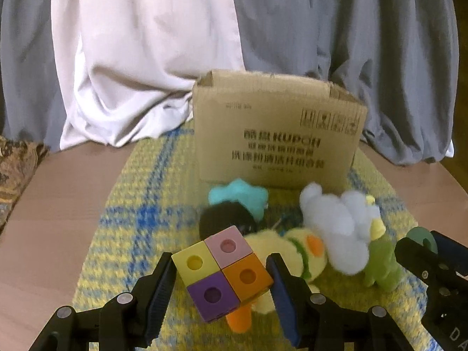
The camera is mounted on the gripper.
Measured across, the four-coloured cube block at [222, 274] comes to 0.038 m.
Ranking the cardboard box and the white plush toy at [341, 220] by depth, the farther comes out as the cardboard box.
